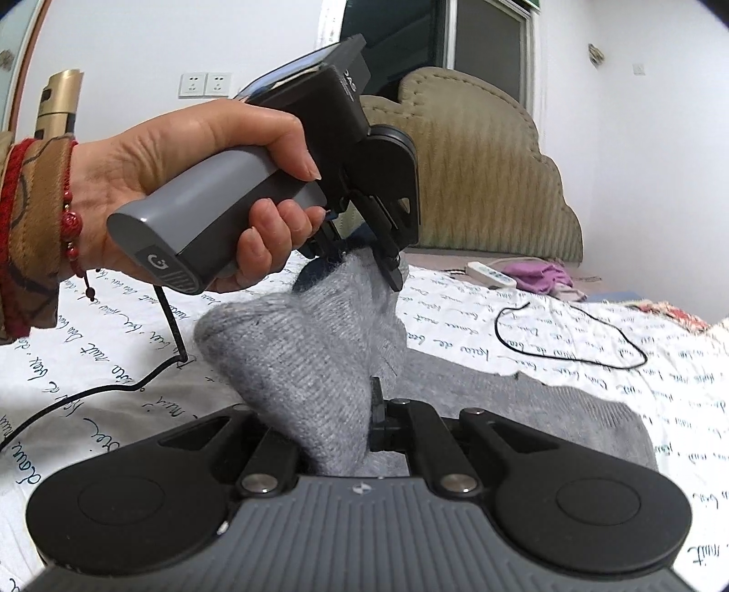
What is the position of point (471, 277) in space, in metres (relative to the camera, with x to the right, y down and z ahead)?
(0.344, -0.083, 1.001)

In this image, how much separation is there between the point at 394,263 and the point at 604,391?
30.7 cm

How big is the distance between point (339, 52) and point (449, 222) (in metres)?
1.28

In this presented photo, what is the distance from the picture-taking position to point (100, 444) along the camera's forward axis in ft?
0.54

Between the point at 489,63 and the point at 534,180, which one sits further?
the point at 534,180

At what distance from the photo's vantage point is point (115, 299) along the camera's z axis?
38.8cm

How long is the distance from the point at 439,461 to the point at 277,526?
0.04 metres

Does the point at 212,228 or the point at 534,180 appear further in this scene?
the point at 534,180

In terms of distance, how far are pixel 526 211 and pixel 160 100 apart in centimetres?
165.1

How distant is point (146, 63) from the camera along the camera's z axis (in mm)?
728

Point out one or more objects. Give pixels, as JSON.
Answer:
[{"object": "small grey knit sweater", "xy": [310, 355]}]

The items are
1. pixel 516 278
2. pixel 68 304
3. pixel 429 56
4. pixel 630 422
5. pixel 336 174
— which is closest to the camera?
pixel 336 174

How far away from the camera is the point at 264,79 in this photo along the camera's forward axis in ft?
0.57

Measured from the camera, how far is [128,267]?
0.380 ft

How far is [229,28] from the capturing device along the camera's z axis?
0.80 metres

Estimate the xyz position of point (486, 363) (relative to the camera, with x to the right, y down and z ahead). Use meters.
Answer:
(0.148, 0.069, 0.374)

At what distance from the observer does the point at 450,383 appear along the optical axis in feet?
1.01

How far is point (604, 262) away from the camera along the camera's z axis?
1.74 m
